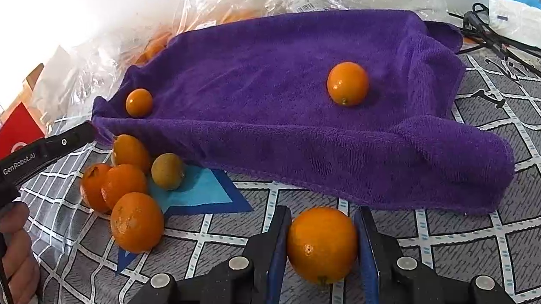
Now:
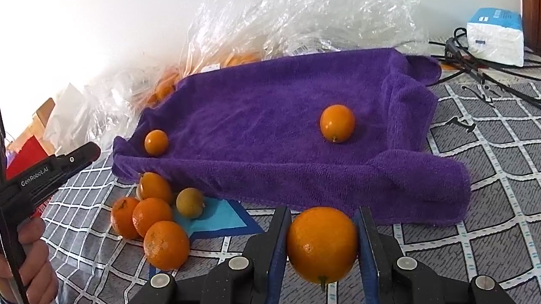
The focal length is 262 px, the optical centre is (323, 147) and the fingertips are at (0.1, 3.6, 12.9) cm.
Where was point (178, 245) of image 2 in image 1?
[150, 222]
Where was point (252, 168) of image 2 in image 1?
[241, 129]
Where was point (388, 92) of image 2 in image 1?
[407, 54]
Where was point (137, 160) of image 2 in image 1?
[115, 121]
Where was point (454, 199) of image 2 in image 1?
[494, 182]
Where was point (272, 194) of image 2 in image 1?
[265, 164]
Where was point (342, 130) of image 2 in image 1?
[354, 91]
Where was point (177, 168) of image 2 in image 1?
[155, 129]
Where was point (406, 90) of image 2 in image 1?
[430, 52]
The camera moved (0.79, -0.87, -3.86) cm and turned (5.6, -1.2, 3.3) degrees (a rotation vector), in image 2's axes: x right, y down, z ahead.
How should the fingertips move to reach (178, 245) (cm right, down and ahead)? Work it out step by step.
Match in image 1: (150, 222)
Lens distortion: too large to triangulate
Estimated depth ~ 16.6 cm
Right of the camera ~ -10.9 cm
Down from the camera ~ 7.4 cm
Offset = (right, down, depth) - fingertips = (-10.9, 7.4, 16.6) - (0.1, 3.6, 12.9) = (-11.0, 3.8, 3.7) cm
Between the fingers? no
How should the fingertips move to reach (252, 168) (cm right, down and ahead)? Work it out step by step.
Match in image 1: (241, 129)
Lens distortion: small
With the camera's turn undone = (241, 129) rotated by (-5.6, 1.2, -3.3) degrees = (247, 159)
Shift in y = 159 - 168 = -9 px, too small to triangulate
Estimated depth ~ 18.7 cm
Right of the camera = (x - centre x) * depth / focal length = (252 - 323) * 18.7 / 262 = -5.1 cm
Down from the camera = (y - centre y) * depth / focal length = (168 - 147) * 18.7 / 262 = 1.5 cm
Offset = (right, down, depth) - fingertips = (-5.1, 1.5, 18.7) - (0.1, 3.6, 12.9) = (-5.2, -2.1, 5.8) cm
Between the fingers? no
